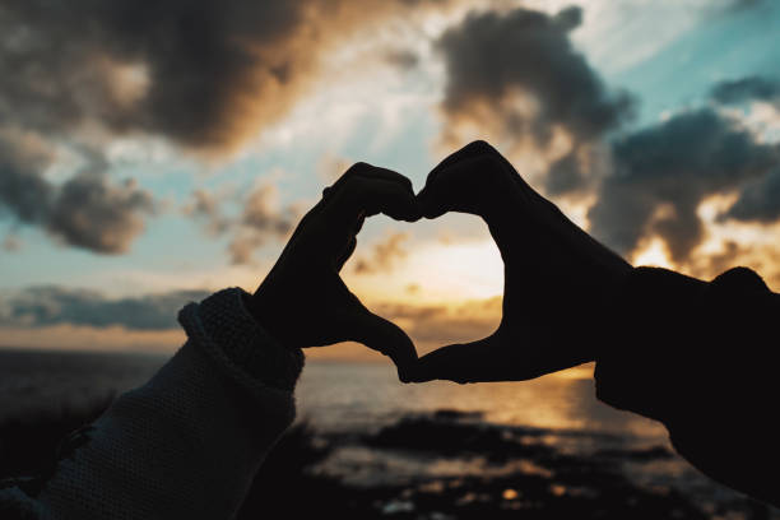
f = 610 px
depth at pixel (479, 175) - 20 inches
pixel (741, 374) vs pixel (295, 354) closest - pixel (741, 374)
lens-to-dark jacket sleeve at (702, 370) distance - 16 inches
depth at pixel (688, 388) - 16 inches
